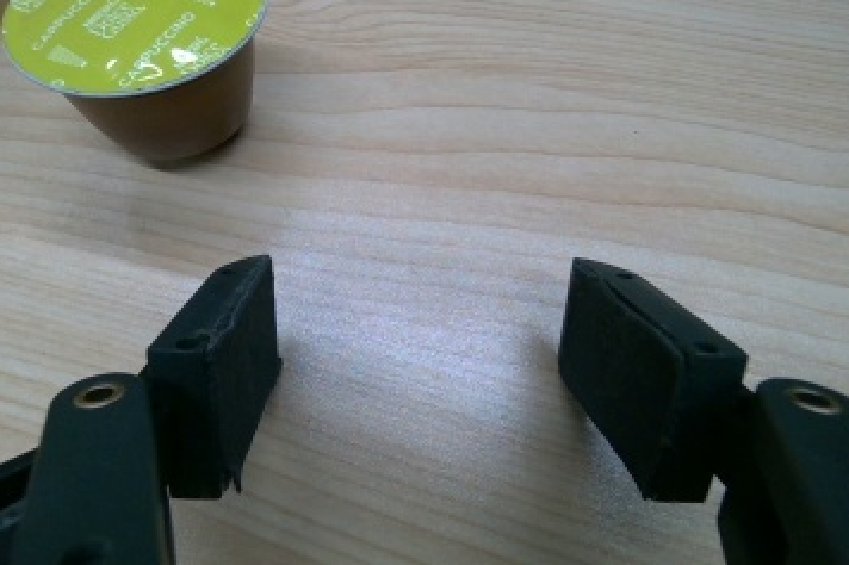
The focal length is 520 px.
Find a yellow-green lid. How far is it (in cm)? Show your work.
Pixel: (96, 44)
Edges: (5, 44), (244, 44)
Span in pixels = 244 − 5 = 239 px
True span ≈ 4.7 cm
Depth = focal length × true span ÷ span in pixels = 520 × 4.7 ÷ 239 = 10.2 cm
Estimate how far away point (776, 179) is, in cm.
13.0
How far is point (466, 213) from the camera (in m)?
0.125
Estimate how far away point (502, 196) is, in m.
0.128
